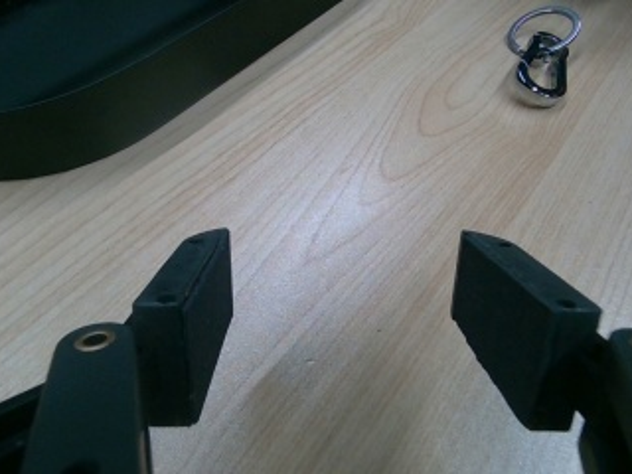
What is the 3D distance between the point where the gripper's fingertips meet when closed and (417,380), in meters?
0.040

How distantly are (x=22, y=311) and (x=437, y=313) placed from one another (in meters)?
0.130

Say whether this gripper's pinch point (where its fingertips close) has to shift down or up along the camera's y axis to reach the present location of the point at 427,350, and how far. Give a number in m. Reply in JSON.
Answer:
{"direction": "down", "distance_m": 0.025}

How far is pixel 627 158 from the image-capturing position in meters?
0.166

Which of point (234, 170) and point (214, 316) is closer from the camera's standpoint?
point (214, 316)

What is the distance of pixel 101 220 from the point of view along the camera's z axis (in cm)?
15.3

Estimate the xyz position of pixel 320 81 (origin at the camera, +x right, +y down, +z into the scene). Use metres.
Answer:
(0.002, -0.071, 0.197)

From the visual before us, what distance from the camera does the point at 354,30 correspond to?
22.2 cm

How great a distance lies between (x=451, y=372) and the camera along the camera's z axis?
4.76 inches

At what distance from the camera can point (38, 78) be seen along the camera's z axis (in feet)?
0.655

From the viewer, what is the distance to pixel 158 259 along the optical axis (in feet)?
0.470

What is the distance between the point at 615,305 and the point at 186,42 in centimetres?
17.8

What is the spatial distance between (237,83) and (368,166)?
7.8 cm

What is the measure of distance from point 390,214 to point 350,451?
0.078 metres

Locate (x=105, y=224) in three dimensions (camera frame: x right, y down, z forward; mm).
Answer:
(-76, -5, 152)

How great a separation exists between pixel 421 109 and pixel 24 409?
17.2 cm

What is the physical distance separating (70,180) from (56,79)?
0.223 feet

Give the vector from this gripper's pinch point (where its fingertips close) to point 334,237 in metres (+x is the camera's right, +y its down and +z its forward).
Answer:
(0.000, -0.007, 0.033)

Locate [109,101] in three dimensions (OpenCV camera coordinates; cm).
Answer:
(-7.8, -5.1, 15.8)

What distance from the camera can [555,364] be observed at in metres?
0.070

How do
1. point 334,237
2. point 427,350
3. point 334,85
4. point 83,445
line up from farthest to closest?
point 334,85, point 334,237, point 427,350, point 83,445

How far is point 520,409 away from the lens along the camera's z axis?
76mm

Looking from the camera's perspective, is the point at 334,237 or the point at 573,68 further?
the point at 573,68

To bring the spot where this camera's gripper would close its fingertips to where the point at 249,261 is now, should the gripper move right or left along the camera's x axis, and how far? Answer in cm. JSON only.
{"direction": "left", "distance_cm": 2.8}

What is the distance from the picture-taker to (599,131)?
175 millimetres

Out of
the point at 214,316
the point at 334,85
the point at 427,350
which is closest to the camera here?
the point at 214,316
